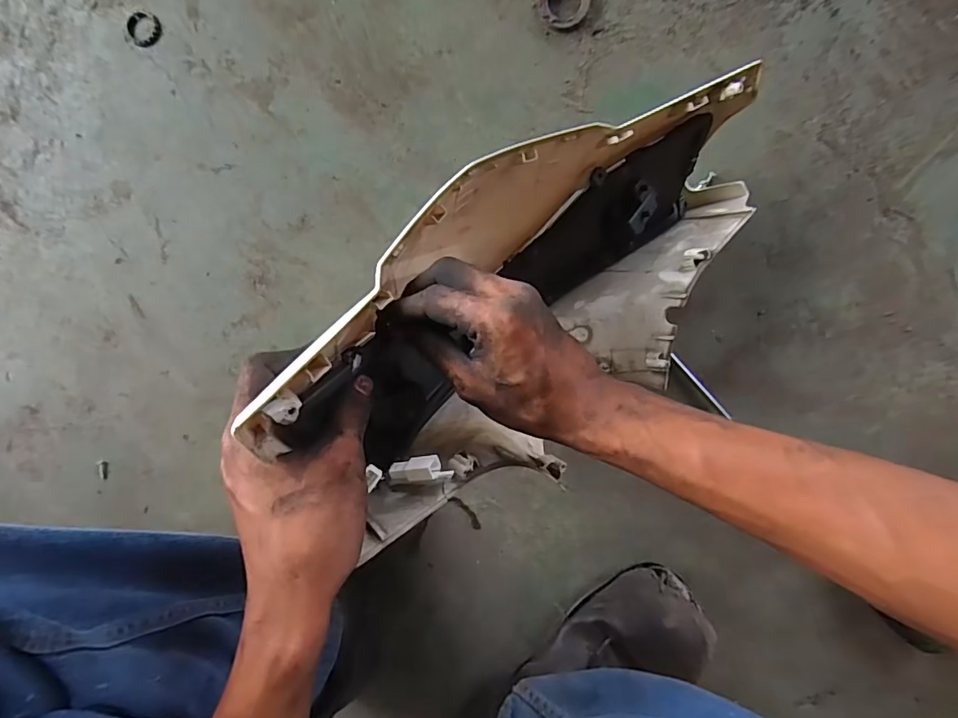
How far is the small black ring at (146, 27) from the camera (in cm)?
54.4
